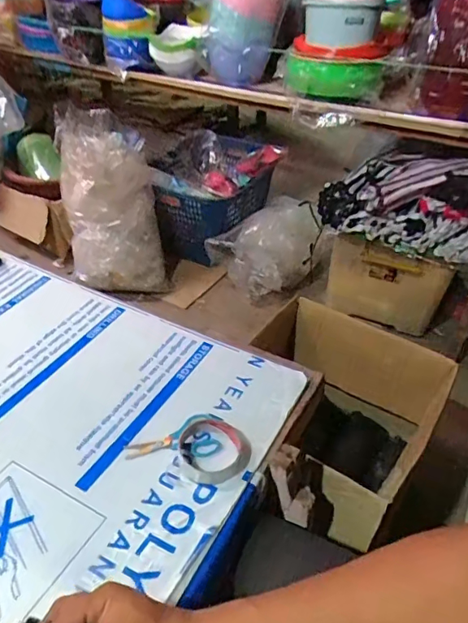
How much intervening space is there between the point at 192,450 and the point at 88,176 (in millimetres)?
1047

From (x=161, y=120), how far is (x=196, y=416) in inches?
94.10

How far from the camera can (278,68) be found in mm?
1186

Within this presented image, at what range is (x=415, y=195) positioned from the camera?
3.807 feet

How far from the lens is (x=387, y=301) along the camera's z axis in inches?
56.28

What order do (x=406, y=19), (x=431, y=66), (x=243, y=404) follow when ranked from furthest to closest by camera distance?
(x=406, y=19) > (x=431, y=66) > (x=243, y=404)

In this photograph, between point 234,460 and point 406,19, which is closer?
point 234,460

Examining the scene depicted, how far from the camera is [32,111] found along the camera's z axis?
66.19 inches

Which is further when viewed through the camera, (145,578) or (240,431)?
(240,431)

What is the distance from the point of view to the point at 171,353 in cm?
76.6

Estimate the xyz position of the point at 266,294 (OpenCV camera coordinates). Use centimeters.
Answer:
(10.6, -5.5, 158.2)

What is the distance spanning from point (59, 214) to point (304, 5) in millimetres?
959

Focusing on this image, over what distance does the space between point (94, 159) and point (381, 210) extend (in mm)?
821

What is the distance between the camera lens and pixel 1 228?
5.834ft

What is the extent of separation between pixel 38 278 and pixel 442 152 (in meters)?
1.02

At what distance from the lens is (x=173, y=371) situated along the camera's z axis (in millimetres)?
743

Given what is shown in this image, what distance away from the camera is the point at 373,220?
122.6 centimetres

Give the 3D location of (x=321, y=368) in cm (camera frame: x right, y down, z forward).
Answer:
(18.7, 12.3, 102.2)

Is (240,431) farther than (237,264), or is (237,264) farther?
(237,264)

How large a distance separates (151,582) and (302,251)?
3.700 feet

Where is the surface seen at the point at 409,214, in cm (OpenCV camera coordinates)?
(43.7, -24.1, 118.7)

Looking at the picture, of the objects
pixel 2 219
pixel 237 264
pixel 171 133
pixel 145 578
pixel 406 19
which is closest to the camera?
pixel 145 578

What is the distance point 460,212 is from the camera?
1.15 m
